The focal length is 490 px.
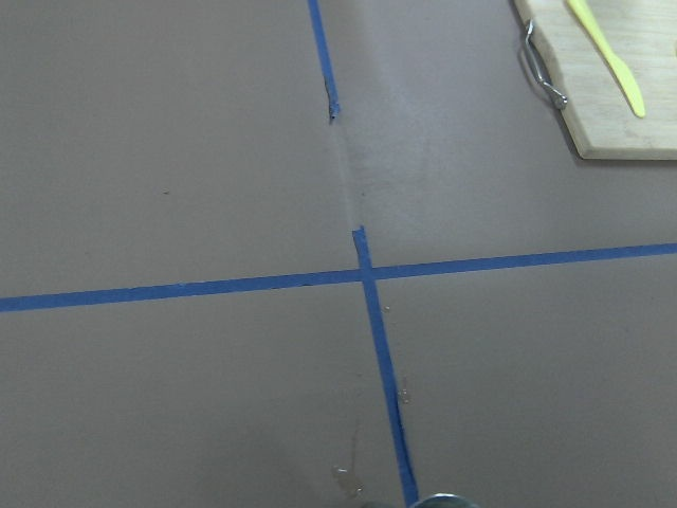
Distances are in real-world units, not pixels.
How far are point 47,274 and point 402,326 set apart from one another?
249 mm

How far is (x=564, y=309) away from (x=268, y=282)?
234 mm

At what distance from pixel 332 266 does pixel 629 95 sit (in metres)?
0.36

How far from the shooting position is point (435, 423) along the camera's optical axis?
333mm

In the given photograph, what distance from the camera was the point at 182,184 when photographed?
1.251 ft

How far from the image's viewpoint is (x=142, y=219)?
362mm

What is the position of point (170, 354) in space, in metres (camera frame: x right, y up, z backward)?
(-0.111, -0.064, -0.323)

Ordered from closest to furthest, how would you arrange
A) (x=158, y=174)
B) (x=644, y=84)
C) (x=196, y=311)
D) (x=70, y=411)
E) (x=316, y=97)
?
(x=70, y=411), (x=196, y=311), (x=158, y=174), (x=316, y=97), (x=644, y=84)

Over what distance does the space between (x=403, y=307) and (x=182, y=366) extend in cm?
16.1

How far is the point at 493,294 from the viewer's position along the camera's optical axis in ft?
1.26

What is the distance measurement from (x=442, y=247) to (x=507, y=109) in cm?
17.9

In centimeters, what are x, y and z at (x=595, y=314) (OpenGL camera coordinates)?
(20.5, -4.7, -39.3)

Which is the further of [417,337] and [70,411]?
[417,337]

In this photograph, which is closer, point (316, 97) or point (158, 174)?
point (158, 174)

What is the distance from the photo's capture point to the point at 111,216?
36.0cm

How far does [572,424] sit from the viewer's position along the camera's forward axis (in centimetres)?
34.9

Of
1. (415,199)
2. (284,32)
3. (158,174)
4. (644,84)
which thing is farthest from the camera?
(644,84)

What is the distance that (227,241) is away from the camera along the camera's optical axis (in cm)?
36.7

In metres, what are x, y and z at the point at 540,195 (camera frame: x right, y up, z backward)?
(0.179, 0.055, -0.439)

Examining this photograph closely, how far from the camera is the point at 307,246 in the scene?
37.6 cm

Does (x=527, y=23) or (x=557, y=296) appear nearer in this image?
(x=557, y=296)

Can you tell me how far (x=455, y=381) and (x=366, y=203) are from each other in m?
0.15

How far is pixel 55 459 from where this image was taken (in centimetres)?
28.6
